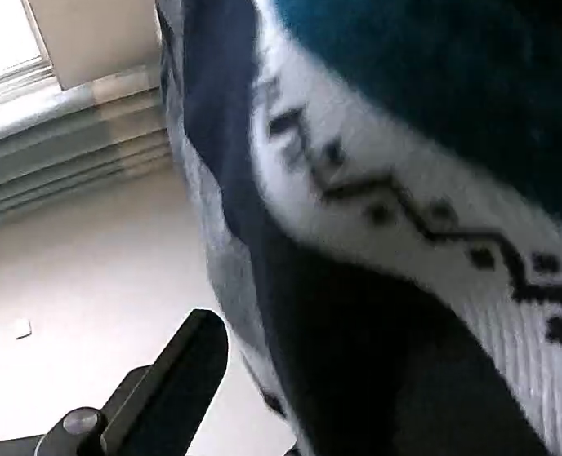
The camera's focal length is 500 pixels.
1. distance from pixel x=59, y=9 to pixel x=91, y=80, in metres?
Approximately 0.39m
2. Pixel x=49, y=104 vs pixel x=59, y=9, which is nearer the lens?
Pixel x=59, y=9
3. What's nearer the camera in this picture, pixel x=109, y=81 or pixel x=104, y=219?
Pixel x=109, y=81
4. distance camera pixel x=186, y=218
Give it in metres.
Approximately 2.54m
